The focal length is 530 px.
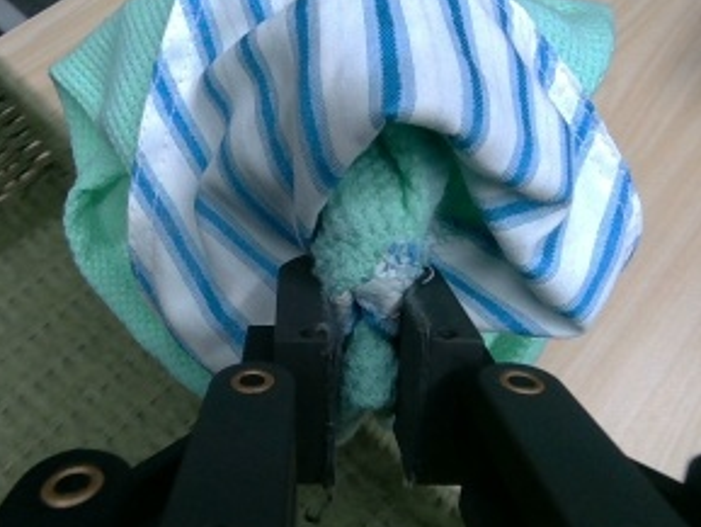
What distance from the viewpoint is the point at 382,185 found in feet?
0.300

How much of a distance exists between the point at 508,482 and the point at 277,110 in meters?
0.063

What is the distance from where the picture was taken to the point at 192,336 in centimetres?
11.2

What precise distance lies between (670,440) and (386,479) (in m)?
0.158

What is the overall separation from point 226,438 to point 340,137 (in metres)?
0.044

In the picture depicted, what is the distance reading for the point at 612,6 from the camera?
0.440m

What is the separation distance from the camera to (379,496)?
0.867 ft

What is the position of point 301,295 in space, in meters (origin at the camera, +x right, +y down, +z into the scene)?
(-0.008, 0.005, 0.089)

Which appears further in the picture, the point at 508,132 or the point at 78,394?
the point at 78,394

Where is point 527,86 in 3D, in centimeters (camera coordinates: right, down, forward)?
(2.8, -2.8, 8.5)

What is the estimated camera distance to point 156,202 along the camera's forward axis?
0.104 metres

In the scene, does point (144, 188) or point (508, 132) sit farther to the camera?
point (144, 188)

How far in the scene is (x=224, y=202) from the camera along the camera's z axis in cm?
10.0

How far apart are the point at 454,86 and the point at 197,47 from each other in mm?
57

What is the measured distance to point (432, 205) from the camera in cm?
9.4

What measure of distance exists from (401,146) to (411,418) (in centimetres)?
4.5

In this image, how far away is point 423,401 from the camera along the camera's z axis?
3.21 inches

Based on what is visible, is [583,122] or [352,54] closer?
[352,54]

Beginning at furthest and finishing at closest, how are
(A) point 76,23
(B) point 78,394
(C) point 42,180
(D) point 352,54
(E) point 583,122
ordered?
1. (A) point 76,23
2. (C) point 42,180
3. (B) point 78,394
4. (E) point 583,122
5. (D) point 352,54

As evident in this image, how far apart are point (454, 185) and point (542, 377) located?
37 mm

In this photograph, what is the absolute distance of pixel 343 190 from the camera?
91mm

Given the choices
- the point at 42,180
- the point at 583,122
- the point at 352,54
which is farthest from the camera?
the point at 42,180

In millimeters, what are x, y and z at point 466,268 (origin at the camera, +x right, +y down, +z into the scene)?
(22, 1, 104)
